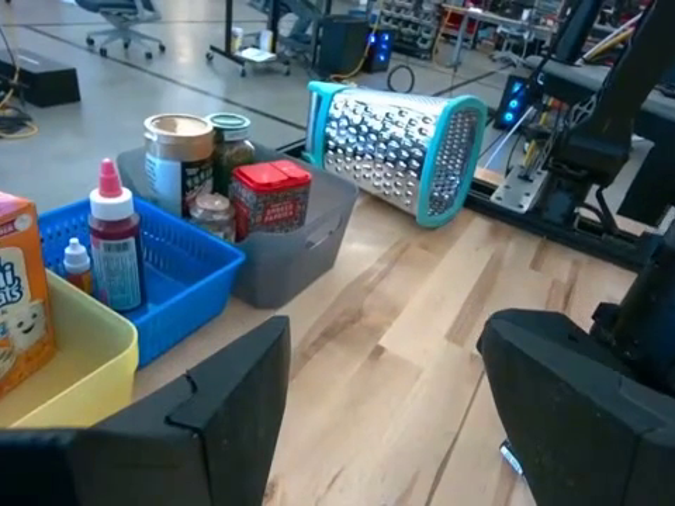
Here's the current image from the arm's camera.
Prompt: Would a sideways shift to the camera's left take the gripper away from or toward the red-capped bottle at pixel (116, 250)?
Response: Toward.

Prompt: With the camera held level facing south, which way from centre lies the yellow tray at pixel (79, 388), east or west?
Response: East.

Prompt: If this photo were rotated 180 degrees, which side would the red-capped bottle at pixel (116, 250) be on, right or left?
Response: Right.

